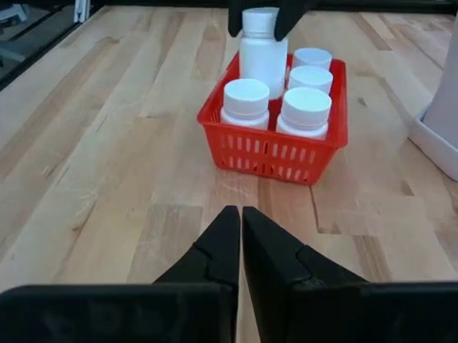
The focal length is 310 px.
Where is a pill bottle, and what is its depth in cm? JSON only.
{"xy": [263, 51], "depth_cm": 25.0}
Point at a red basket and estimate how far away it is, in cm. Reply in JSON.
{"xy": [268, 153], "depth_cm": 24.2}
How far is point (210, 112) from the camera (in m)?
0.26
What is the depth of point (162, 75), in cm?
41.9
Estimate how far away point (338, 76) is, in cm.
28.5
